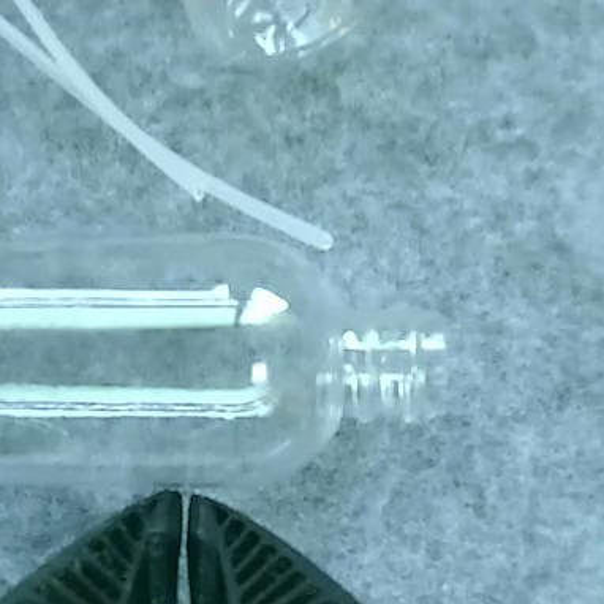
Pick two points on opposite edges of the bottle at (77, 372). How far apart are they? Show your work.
Real span ≈ 4.7 cm
Edges: (77, 242), (77, 481)
Span in the image = 481 - 242 = 239 px
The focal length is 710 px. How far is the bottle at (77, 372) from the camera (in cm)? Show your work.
Distance = focal length * real span / span in the image = 710 * 4.7 / 239 = 14.0 cm
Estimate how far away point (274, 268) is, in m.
0.140
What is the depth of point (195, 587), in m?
0.118
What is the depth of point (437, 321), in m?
0.138
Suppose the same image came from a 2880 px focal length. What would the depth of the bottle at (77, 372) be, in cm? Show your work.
Distance = focal length * real span / span in the image = 2880 * 4.7 / 239 = 56.6 cm
